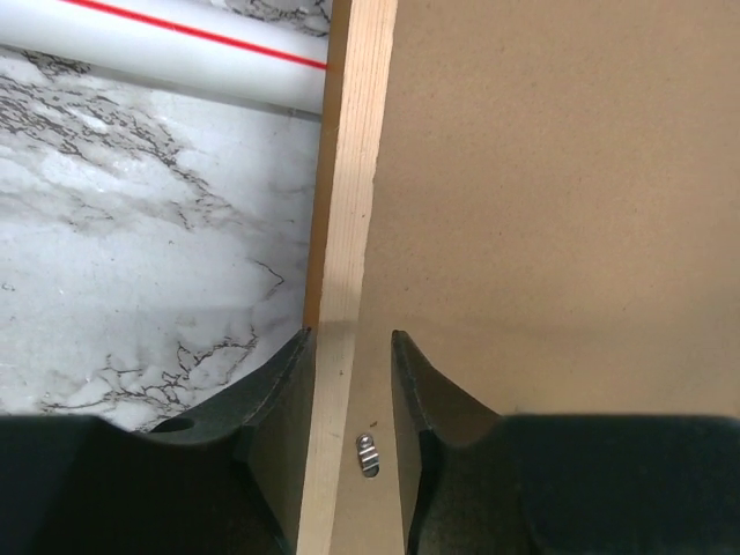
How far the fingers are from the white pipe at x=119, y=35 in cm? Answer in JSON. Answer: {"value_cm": 11.5}
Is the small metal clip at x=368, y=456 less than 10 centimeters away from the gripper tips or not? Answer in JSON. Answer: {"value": true}
